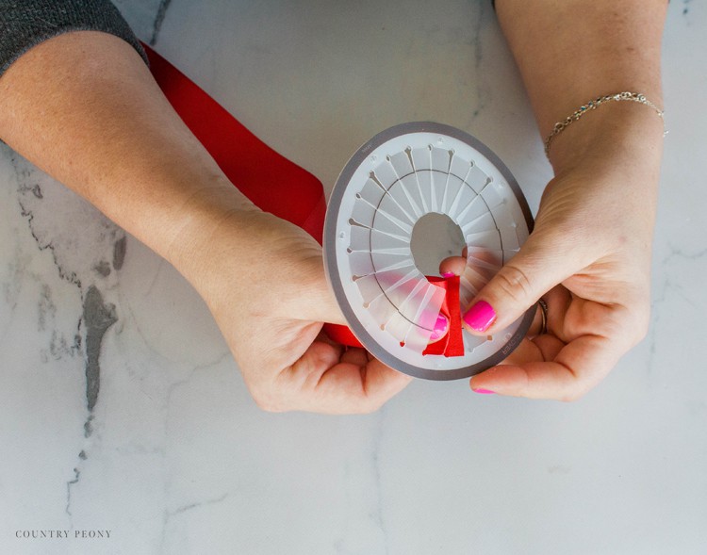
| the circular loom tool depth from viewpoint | 0.449 meters |
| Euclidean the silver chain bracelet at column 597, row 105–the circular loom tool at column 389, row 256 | 0.144 meters |
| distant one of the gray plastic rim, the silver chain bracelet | the silver chain bracelet |
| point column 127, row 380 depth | 0.524 meters |
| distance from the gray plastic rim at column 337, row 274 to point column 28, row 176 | 0.218 meters |
